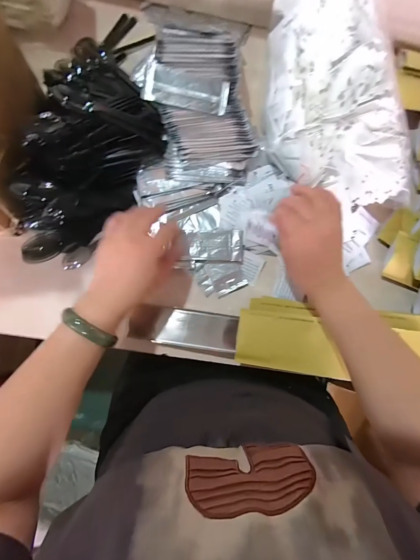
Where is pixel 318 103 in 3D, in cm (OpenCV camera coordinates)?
(15.7, -25.4, 37.8)

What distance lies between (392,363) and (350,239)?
0.212 meters

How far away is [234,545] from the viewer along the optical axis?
0.525 feet

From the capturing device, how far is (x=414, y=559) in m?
0.153

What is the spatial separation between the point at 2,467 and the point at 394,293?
0.530 metres

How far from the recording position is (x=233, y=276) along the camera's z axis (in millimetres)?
416

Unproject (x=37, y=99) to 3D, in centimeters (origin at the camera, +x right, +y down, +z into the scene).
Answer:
(-26.4, -27.6, 40.0)

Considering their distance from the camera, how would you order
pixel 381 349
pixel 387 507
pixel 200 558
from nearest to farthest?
pixel 200 558 → pixel 387 507 → pixel 381 349

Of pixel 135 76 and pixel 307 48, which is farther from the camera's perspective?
pixel 135 76

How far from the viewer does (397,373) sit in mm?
280

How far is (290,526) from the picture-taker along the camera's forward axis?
16.5 centimetres

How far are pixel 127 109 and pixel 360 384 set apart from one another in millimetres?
479

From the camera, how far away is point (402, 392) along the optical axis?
0.272m

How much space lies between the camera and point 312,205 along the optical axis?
0.316m

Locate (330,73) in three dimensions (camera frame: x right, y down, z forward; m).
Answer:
(0.170, -0.290, 0.368)

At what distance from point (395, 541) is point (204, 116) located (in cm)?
48.8

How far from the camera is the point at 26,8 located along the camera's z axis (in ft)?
1.333

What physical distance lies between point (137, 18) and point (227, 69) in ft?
0.772

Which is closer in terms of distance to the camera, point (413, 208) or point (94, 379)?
point (413, 208)

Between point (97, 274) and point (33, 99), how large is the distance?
30.5 centimetres

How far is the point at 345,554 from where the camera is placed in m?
0.153

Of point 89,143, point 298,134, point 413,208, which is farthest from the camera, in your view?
point 413,208
